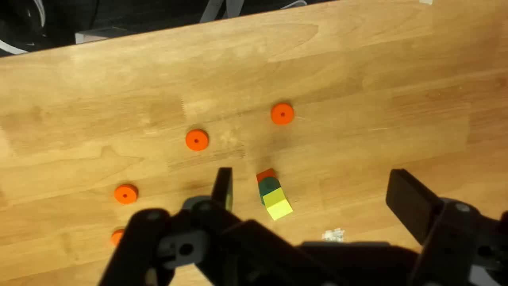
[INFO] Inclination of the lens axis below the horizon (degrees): 65 deg
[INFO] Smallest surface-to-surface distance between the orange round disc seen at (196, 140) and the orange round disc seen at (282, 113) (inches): 4 inches
